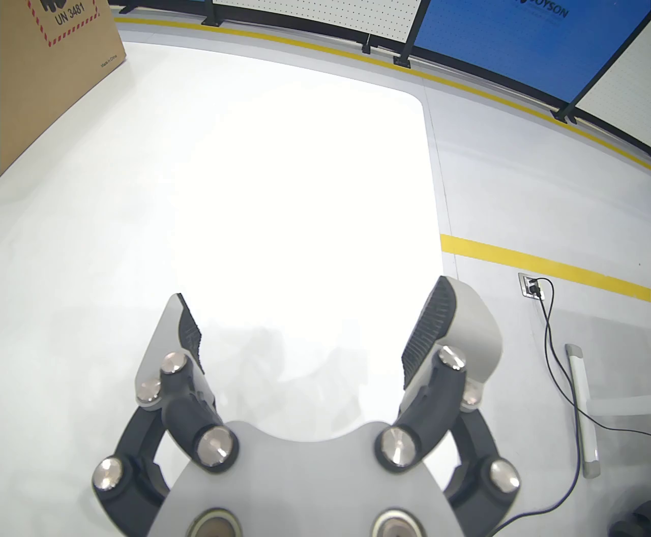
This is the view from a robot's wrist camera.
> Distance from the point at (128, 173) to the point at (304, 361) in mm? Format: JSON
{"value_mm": 256}
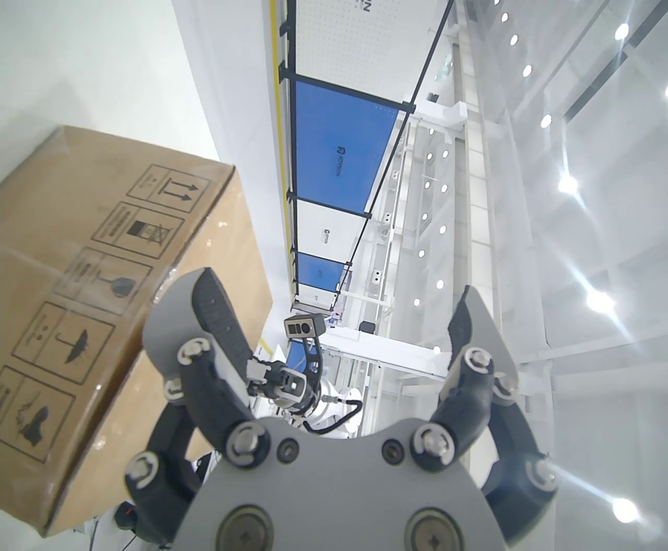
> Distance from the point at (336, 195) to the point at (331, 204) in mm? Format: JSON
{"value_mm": 184}
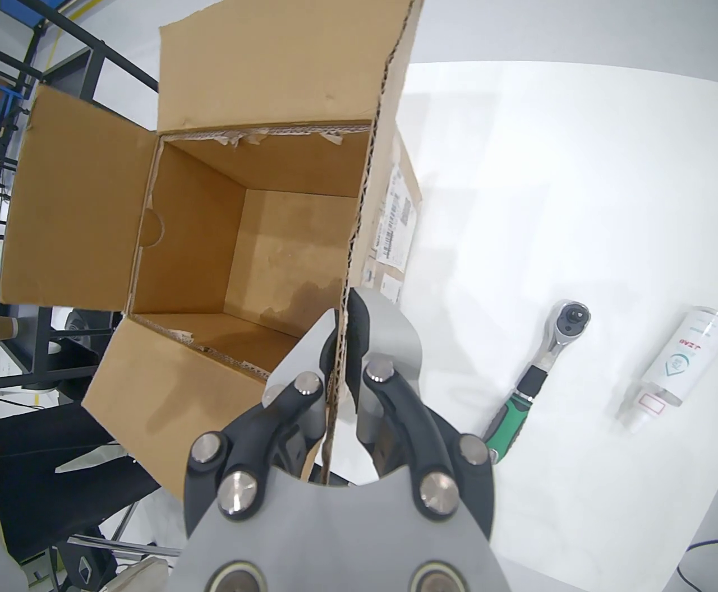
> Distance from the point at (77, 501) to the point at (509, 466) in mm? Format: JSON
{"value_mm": 869}
